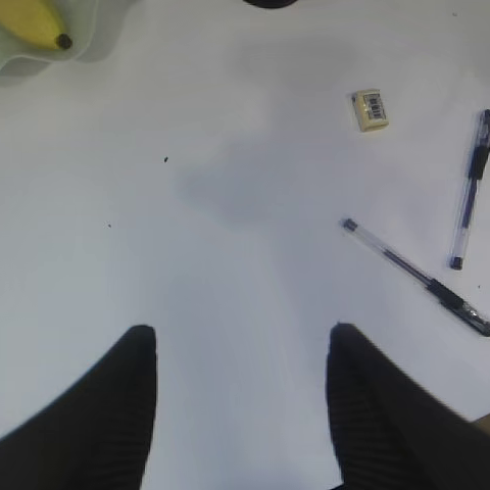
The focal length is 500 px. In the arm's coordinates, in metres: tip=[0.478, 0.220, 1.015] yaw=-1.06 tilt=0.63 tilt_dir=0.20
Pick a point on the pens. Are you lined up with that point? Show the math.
Pens: at (419, 276)
Going straight down, the gripper lands at: (162, 349)
Gap right in the picture ≈ 0.202 m
Gap up in the picture ≈ 0.059 m
Picture right, in the arm's axes = (cos(yaw), sin(yaw)) = (cos(-1.06), sin(-1.06)) = (0.489, -0.872)
Picture up, in the arm's axes = (-sin(yaw), cos(yaw)) = (0.872, 0.489)
Move = gap right × picture right + gap up × picture up = 0.202 × (0.489, -0.872) + 0.059 × (0.872, 0.489) = (0.150, -0.147) m
Goal = tip + move = (0.478, 0.220) + (0.150, -0.147) = (0.628, 0.073) m
Length of the move = √(0.150² + (-0.147)²) = 0.210 m
Lined up (within 0.02 m)? 0.210 ≥ 0.02, so no
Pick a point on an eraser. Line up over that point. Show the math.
Eraser: at (370, 110)
Going straight down, the gripper lands at: (162, 349)
Gap right in the picture ≈ 0.164 m
Gap up in the picture ≈ 0.194 m
Picture right, in the arm's axes = (cos(yaw), sin(yaw)) = (cos(-1.06), sin(-1.06)) = (0.489, -0.872)
Picture up, in the arm's axes = (-sin(yaw), cos(yaw)) = (0.872, 0.489)
Move = gap right × picture right + gap up × picture up = 0.164 × (0.489, -0.872) + 0.194 × (0.872, 0.489) = (0.249, -0.048) m
Goal = tip + move = (0.478, 0.220) + (0.249, -0.048) = (0.727, 0.172) m
Length of the move = √(0.249² + (-0.048)²) = 0.254 m
Lined up to begin with (within 0.02 m)? 0.254 ≥ 0.02, so no
